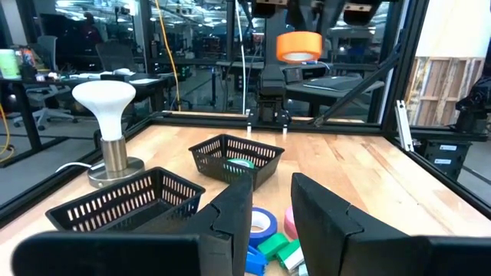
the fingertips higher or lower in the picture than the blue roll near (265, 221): higher
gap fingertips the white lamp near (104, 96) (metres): 0.385
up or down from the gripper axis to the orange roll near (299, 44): up
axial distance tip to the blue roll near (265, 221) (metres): 0.189
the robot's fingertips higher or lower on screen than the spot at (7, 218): higher
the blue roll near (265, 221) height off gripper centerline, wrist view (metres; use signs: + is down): +0.168
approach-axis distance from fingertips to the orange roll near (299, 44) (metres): 0.255
